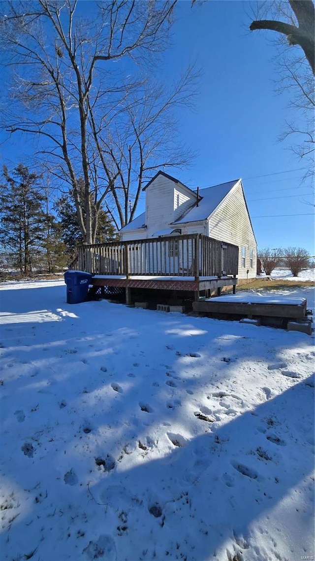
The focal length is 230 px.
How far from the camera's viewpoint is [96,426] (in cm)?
183

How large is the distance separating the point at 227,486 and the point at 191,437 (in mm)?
406

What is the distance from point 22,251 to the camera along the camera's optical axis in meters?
18.3

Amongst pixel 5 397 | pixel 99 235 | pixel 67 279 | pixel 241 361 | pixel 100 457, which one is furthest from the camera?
pixel 99 235

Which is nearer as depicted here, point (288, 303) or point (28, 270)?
point (288, 303)

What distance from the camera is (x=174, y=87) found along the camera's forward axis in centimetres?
1423

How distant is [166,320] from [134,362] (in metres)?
2.06

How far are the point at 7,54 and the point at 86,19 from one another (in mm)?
3910

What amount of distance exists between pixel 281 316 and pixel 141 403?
10.9 feet

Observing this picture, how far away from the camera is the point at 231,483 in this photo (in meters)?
1.41

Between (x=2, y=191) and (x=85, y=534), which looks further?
(x=2, y=191)

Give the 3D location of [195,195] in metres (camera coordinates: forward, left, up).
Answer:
(14.45, -2.34, 5.28)

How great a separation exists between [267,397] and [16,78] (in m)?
15.6

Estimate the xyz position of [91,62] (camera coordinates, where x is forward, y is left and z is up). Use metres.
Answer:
(11.38, 3.22, 10.67)

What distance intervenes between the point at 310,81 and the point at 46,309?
48.4ft

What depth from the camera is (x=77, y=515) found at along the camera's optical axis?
3.93 feet

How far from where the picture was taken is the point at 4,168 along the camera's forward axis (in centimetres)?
1772

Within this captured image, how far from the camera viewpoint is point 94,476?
4.67 feet

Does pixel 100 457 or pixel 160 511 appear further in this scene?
pixel 100 457

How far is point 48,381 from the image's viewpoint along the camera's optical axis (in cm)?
236

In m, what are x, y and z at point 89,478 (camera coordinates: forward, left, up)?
(1.41, 0.41, -1.20)

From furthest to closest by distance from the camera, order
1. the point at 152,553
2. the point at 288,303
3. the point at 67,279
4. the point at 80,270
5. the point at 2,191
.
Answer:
the point at 2,191 > the point at 80,270 > the point at 67,279 > the point at 288,303 > the point at 152,553

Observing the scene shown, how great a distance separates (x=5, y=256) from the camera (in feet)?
57.5
